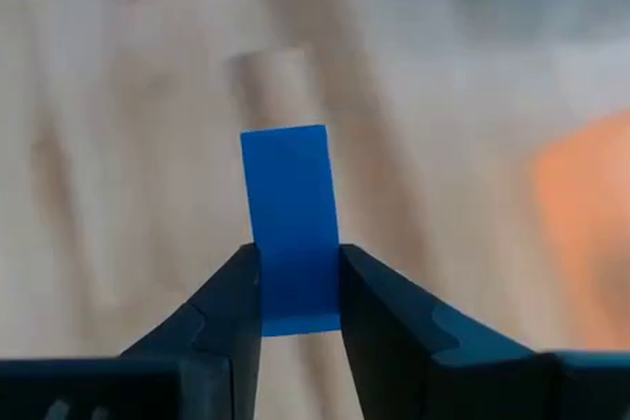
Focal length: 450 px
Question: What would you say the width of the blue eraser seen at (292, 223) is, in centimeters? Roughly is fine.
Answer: It measures about 2 centimeters.

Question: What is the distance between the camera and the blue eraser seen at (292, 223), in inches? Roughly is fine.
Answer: I'd say 4 inches.

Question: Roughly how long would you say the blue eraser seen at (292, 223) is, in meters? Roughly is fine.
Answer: Maybe 0.04 meters.

